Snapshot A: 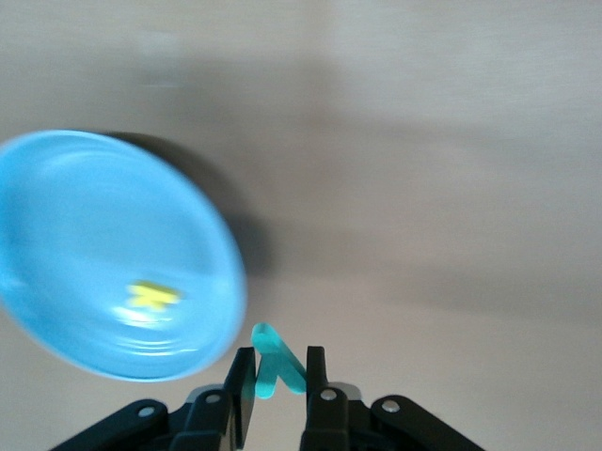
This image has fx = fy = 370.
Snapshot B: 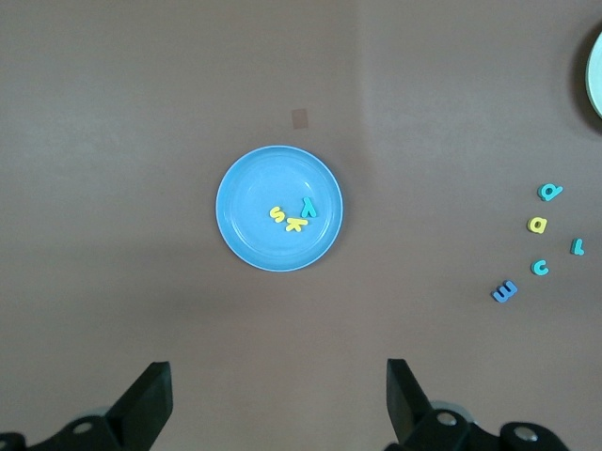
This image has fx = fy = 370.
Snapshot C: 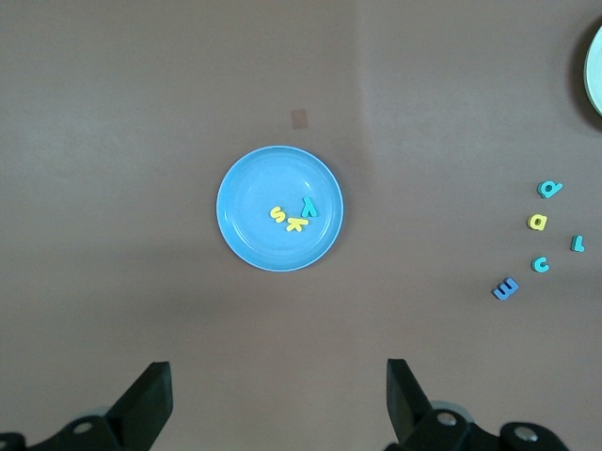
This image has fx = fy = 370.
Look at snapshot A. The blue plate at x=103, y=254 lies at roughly 0.270 meters from the camera.
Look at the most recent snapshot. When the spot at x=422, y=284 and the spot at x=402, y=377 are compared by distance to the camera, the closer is the spot at x=402, y=377.
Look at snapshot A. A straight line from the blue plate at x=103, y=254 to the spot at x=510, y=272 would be 0.286 meters long.
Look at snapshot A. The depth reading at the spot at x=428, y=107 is 0.203 meters.
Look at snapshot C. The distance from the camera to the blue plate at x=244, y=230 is 0.592 meters.
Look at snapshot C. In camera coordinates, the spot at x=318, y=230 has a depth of 0.591 meters.
